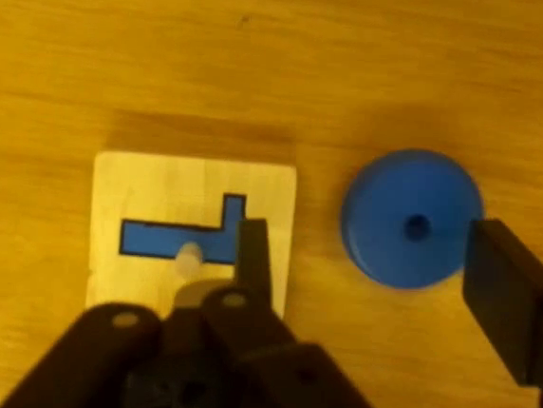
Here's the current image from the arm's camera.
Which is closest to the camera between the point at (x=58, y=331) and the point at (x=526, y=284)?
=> the point at (x=526, y=284)
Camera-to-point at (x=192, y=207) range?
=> 19.1 cm
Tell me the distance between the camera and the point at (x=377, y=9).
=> 18.5 cm
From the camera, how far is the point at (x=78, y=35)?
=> 18.5 cm
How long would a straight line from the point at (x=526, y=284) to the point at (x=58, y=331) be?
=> 13.1 cm
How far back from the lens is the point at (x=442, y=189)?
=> 18.6 cm
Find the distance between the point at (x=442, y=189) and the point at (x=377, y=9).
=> 5.1 cm
